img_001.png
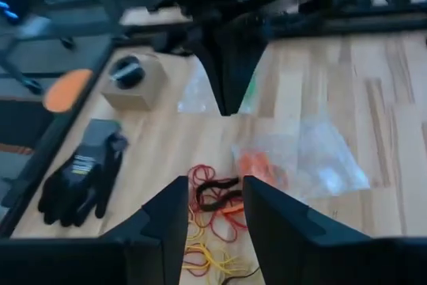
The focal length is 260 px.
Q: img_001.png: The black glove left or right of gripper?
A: left
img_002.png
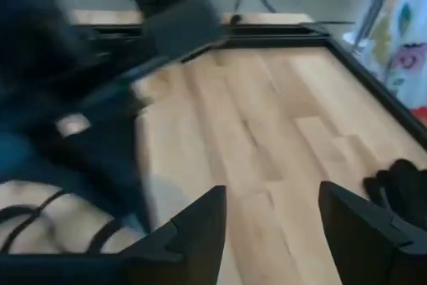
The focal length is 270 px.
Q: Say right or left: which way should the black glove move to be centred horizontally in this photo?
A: left
